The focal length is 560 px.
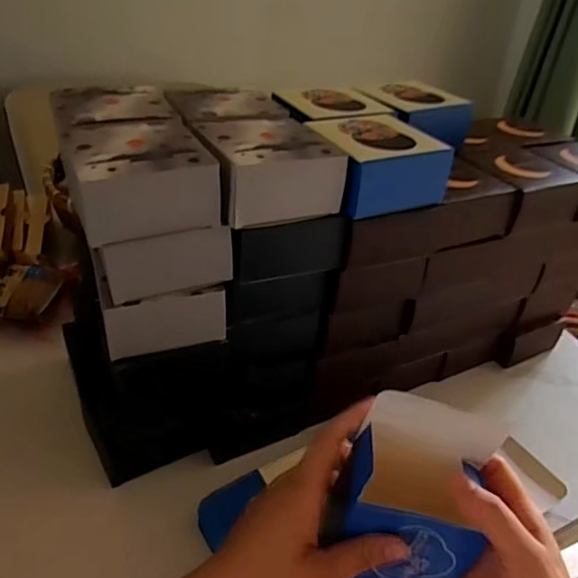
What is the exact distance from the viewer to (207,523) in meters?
0.441

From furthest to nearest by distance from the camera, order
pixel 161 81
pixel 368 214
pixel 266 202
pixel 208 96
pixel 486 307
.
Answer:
pixel 161 81 → pixel 486 307 → pixel 208 96 → pixel 368 214 → pixel 266 202

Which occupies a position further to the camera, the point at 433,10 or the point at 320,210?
the point at 433,10

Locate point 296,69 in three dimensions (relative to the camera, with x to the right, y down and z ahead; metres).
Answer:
(0.021, -0.607, 1.540)

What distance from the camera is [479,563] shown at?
0.340 metres

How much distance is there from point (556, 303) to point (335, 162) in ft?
1.222

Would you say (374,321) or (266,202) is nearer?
(266,202)

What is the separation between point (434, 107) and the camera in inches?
20.22

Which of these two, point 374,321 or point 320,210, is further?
point 374,321

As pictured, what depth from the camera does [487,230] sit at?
494 mm

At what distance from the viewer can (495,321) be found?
0.595 metres

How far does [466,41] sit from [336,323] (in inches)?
54.11

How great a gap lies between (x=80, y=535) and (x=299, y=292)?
397 mm

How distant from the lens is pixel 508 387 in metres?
0.607

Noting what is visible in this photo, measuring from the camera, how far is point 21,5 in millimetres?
1079

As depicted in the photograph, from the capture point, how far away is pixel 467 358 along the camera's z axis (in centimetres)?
61.2

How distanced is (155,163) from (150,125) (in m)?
0.066

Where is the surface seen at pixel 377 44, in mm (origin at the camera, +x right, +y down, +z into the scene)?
(245, -680, 1548)

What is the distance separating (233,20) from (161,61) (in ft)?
0.719

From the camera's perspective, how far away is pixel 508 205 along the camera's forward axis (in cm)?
48.7

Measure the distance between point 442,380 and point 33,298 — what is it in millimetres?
453

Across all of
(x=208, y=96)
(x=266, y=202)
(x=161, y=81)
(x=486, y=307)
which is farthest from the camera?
(x=161, y=81)

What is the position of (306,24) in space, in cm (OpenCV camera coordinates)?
(4.7, -70.5, 148.3)
